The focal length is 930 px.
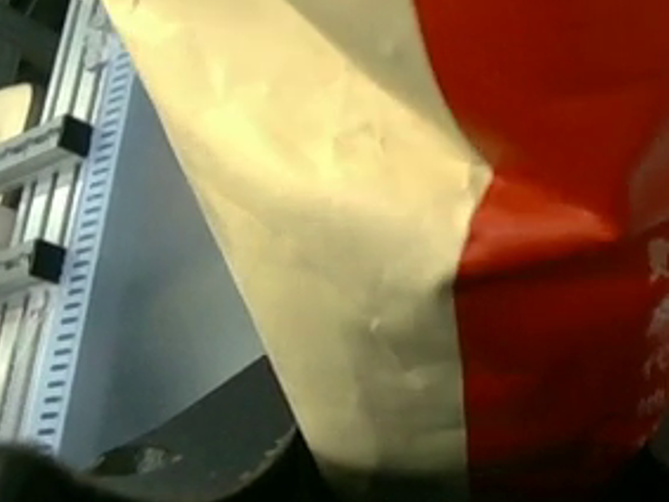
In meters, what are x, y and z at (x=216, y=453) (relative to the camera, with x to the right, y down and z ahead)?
(-0.009, 0.016, 0.078)

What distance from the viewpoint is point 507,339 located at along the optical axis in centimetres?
6.3

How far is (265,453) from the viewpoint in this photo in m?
0.078

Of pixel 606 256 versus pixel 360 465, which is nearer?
pixel 606 256

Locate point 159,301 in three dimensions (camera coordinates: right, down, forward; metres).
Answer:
(-0.117, 0.033, 0.665)

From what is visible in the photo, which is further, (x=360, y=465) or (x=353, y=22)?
(x=360, y=465)

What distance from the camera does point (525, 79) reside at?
0.165 ft

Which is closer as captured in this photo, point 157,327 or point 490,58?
point 490,58

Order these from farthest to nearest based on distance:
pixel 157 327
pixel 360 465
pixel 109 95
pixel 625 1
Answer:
pixel 109 95
pixel 157 327
pixel 360 465
pixel 625 1

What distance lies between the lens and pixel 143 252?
0.697m

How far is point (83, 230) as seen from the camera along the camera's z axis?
0.757m

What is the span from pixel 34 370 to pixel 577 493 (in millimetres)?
699

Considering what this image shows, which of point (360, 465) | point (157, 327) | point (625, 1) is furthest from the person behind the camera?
point (157, 327)

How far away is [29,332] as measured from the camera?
759mm

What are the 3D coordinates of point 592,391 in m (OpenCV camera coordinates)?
(0.020, 0.011, 0.070)

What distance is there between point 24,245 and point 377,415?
726 millimetres

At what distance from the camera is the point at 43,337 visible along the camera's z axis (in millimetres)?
744

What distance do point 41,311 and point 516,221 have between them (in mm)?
741

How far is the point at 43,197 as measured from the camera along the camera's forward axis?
2.674ft

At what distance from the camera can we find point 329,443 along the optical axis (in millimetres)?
81
